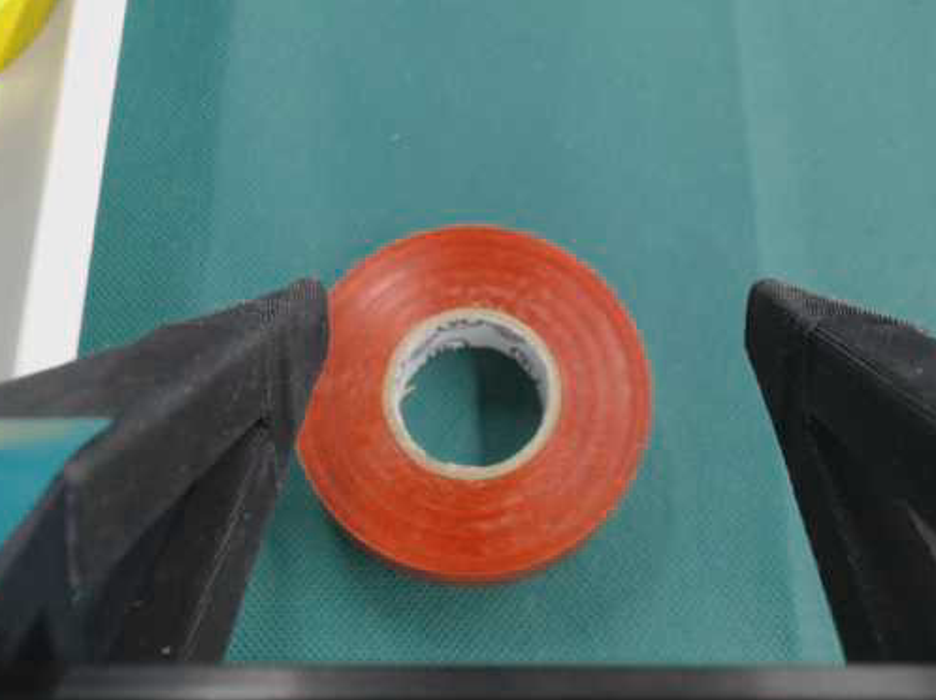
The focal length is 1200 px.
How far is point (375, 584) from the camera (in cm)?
24.4
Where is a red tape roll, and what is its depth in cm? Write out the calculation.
Location: (475, 286)
Edges: (441, 580), (519, 233)
Apparent size = sqrt((519 - 441)^2 + (580 - 233)^2) = 356 px
Physical size ≈ 7.2 cm
Distance from the camera = focal length * physical size / apparent size = 1200 * 7.2 / 356 = 24.3 cm
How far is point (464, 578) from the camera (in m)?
0.227
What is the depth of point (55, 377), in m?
0.118
